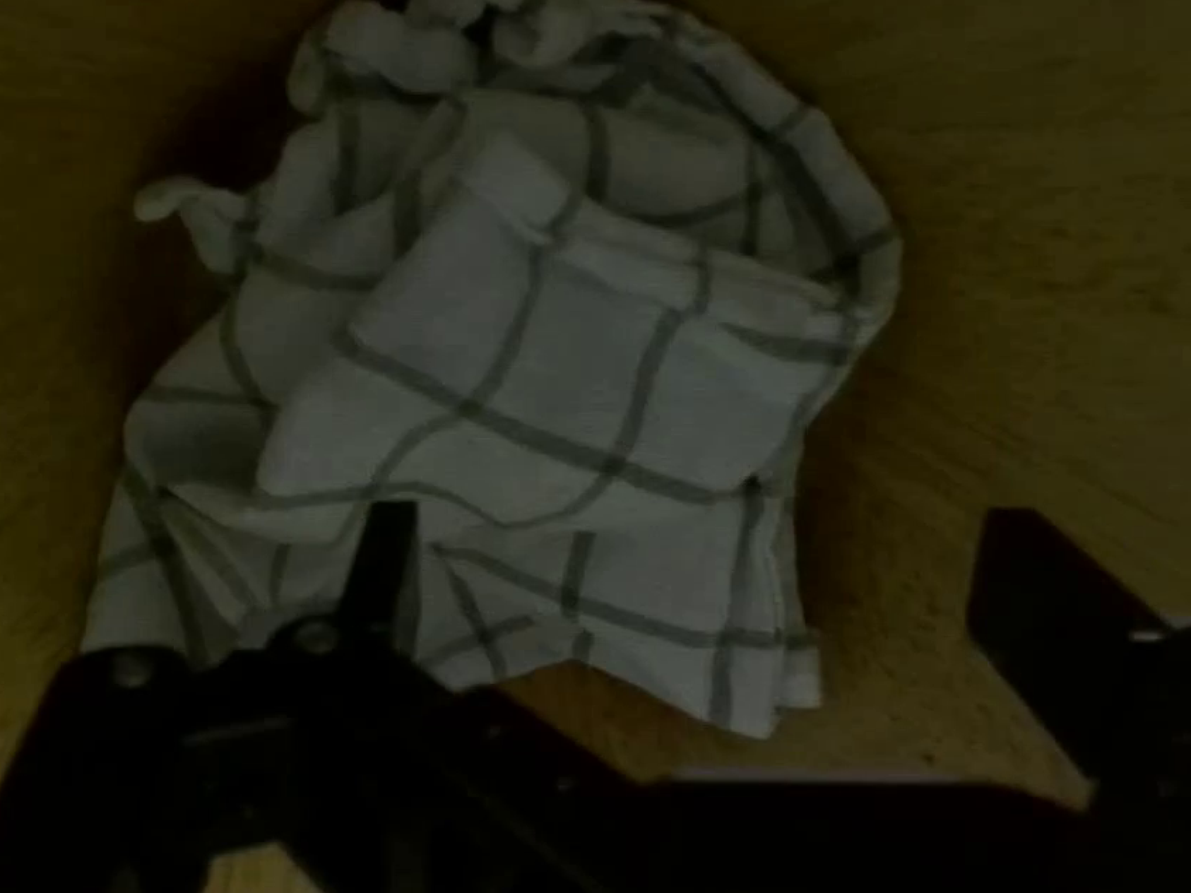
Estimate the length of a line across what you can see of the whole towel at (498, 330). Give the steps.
Physical span ≈ 12.2 cm
Opposite edges: (231, 296), (844, 375)
Span in the image = sqrt((844 - 231)^2 + (375 - 296)^2) = 618 px
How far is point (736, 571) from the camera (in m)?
0.230
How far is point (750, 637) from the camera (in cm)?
23.2
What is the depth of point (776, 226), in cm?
22.0
